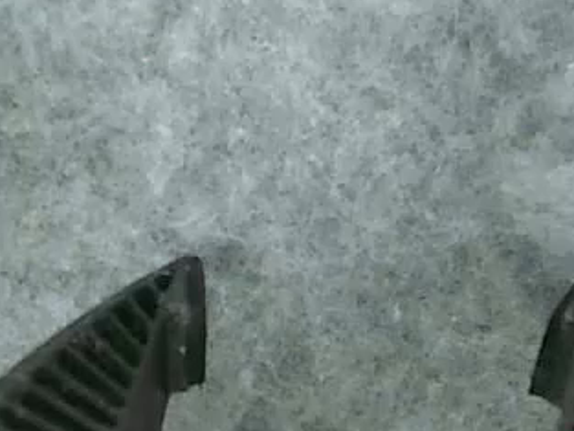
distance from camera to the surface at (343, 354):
13.8 cm
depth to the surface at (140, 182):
12.8 cm
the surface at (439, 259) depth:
14.2 cm
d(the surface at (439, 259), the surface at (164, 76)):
5.6 cm
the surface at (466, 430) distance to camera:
14.5 cm
